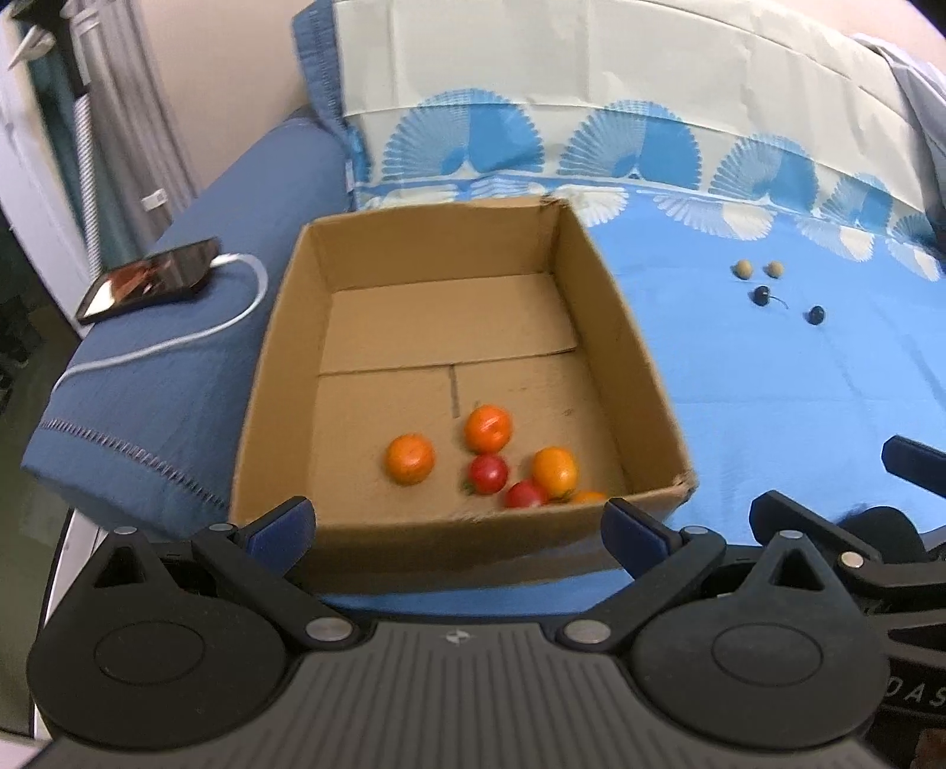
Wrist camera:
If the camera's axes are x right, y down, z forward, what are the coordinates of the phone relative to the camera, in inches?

(-10.2, -4.2, 12.7)

